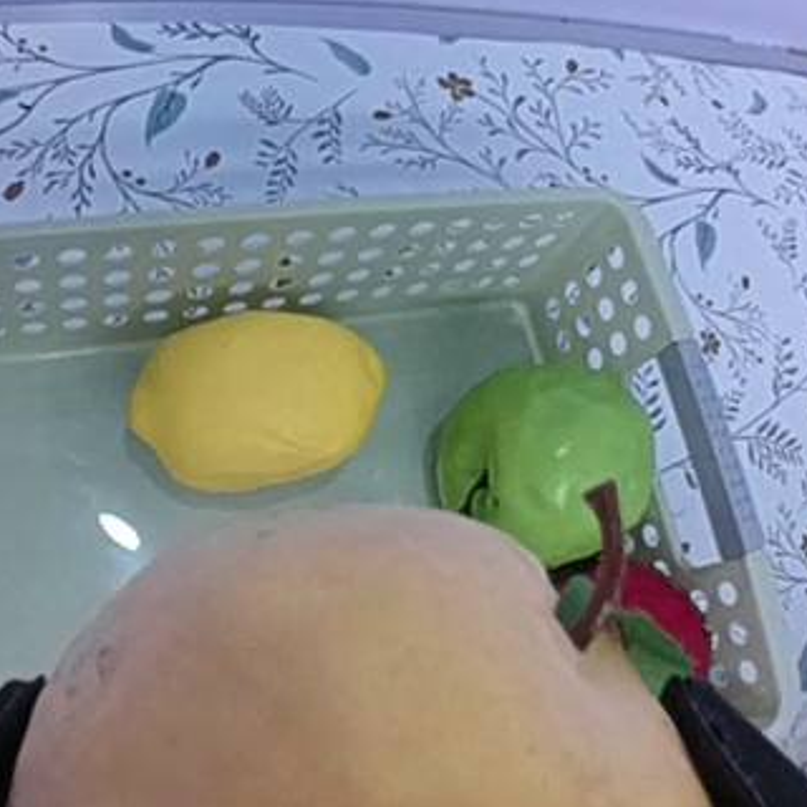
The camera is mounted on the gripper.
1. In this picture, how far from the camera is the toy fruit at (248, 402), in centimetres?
roughly 26.3 centimetres
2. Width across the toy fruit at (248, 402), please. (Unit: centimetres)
roughly 5.7 centimetres
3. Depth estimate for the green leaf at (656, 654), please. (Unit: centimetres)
roughly 8.9 centimetres
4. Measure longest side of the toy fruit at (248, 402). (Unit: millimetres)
roughly 81 millimetres
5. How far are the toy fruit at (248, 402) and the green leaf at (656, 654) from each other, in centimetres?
roughly 18.6 centimetres
